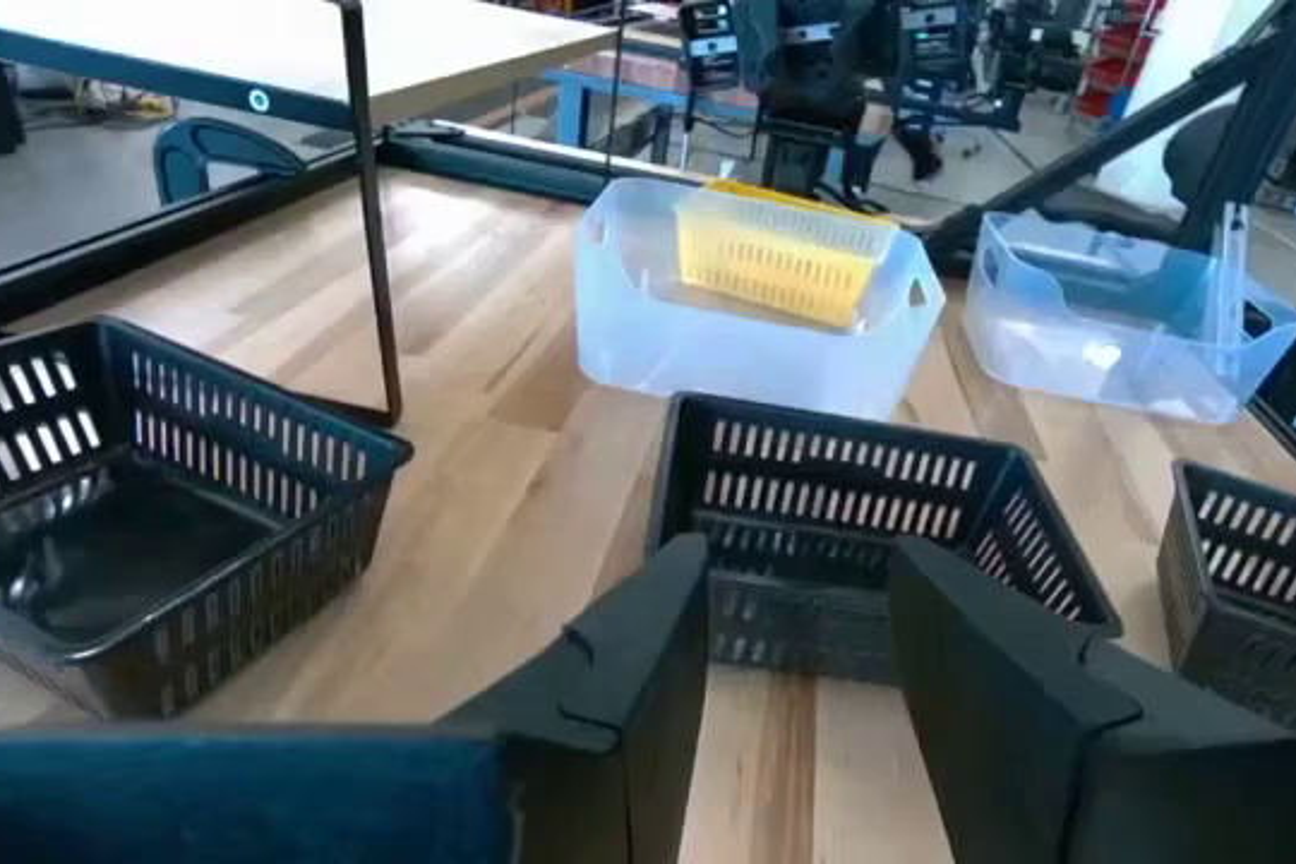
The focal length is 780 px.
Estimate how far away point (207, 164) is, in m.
0.570
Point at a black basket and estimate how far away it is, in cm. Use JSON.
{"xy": [178, 493], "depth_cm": 30.1}
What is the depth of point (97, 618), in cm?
24.8
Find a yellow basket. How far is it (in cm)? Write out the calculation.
Position in the image: (776, 250)
Endpoints: (678, 226), (871, 276)
Span in the image = √((871 − 678)² + (276 − 226)²) = 199 px
Actual span ≈ 13.6 cm
Depth = focal length × actual span / span in the image = 780 × 13.6 / 199 = 53.3 cm
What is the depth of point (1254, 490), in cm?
34.8
